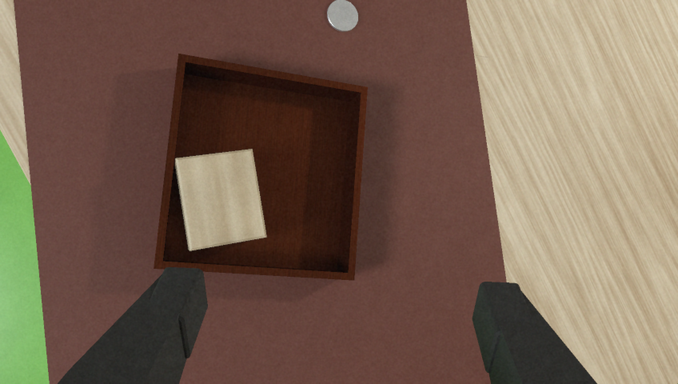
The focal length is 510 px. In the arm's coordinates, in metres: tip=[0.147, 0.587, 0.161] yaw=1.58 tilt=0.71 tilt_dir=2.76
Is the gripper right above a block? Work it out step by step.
Block: at (220, 198)
Going straight down, the gripper lands at: (233, 260)
Offset right in the image ≈ -0.013 m
Offset up in the image ≈ 0.034 m
Image right, in the arm's axes = (cos(yaw), sin(yaw)) = (cos(1.58), sin(1.58)) = (-0.009, 1.000)
Image up, in the arm's axes = (-sin(yaw), cos(yaw)) = (-1.000, -0.009)
Move = offset right * image right + offset up * image up = -0.013 * (-0.009, 1.000) + 0.034 * (-1.000, -0.009) = (-0.034, -0.013) m
New position = tip + move = (0.147, 0.587) + (-0.034, -0.013) = (0.113, 0.574) m
Length of the move = sqrt((-0.034)^2 + (-0.013)^2) = 0.036 m
Lined up (within 0.02 m)? 0.036 >= 0.02, so no
